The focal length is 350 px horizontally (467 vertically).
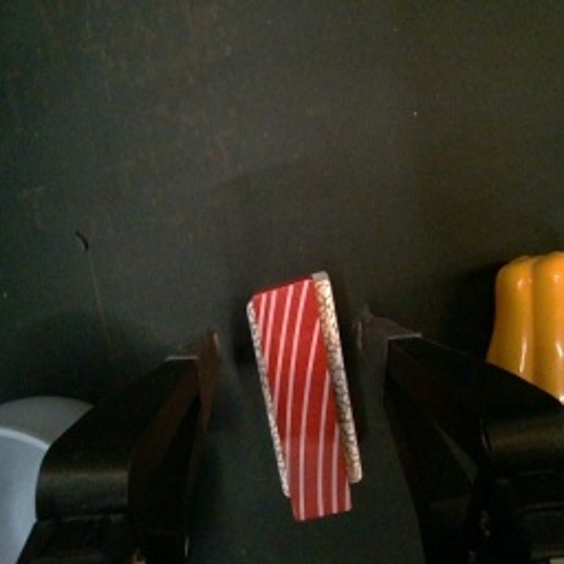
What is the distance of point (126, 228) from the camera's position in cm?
16.9

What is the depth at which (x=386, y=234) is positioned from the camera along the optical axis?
0.16 metres

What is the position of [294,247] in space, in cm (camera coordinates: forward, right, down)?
(16.4, 0.5, -1.3)

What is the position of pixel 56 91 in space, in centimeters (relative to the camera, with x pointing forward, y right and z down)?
(16.3, -10.8, -6.9)

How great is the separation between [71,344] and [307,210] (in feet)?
0.44

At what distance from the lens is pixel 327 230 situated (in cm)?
16.2

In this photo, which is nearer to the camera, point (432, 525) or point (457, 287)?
point (432, 525)

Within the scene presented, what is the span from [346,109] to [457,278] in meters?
0.08

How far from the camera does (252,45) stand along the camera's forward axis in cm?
15.4

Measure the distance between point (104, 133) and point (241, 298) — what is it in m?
0.09

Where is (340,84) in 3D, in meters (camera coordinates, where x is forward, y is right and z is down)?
(0.154, 0.026, -0.067)

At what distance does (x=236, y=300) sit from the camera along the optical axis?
0.17 m

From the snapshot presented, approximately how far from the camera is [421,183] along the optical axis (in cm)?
15.7

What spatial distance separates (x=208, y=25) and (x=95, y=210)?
8.5 cm

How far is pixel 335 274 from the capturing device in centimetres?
16.4

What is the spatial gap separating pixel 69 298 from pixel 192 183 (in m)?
0.08

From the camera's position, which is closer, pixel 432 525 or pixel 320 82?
pixel 432 525

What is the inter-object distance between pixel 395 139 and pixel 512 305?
73 millimetres

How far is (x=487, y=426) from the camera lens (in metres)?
0.07

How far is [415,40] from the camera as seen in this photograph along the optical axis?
0.15 m

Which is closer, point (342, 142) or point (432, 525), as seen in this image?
point (432, 525)
